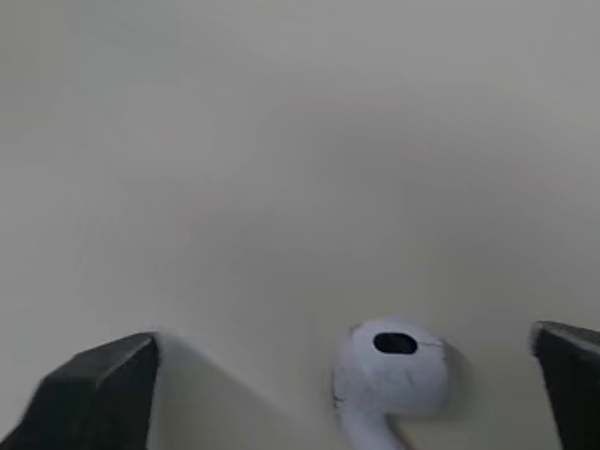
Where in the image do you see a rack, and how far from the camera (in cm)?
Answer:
can't see any rack
How far from the camera would you say the lone earbud is?
Answer:
9.8 cm
am i right that the spot at pixel 32,436 is further from camera than the spot at pixel 377,328
Write 1 for yes and 0 for no.
Answer:
0
What distance is the spot at pixel 300,356 from the camera at?
Answer:
10.2 cm
